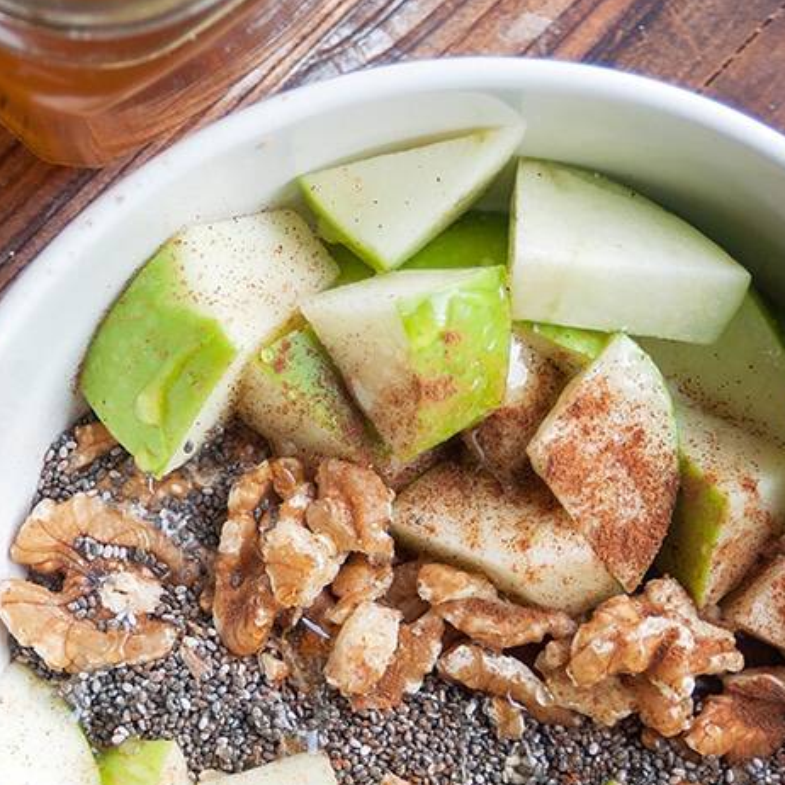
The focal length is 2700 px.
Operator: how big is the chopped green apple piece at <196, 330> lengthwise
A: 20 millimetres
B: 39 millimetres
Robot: B
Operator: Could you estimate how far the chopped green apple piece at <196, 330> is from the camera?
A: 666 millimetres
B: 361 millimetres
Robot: B
